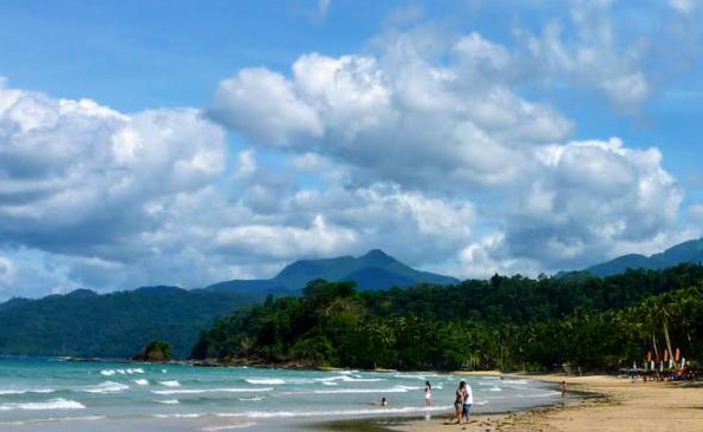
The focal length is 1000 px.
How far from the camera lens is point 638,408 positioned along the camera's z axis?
144 feet

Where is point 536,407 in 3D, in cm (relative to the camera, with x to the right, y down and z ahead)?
(939, 975, 5013)

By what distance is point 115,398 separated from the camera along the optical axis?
56.9m

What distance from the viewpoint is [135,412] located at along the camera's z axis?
139 feet

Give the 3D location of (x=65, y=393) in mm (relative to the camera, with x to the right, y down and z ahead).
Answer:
(-16233, 10273, 61192)

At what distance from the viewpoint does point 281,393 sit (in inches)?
2680

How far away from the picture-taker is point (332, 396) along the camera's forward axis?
63.9m

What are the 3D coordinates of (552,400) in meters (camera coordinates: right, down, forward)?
(12.43, 11.49, 61.17)

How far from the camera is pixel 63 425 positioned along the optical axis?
34355mm

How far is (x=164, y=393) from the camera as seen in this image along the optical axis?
6445cm

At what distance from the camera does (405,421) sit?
37.0m

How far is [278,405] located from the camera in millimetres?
50528
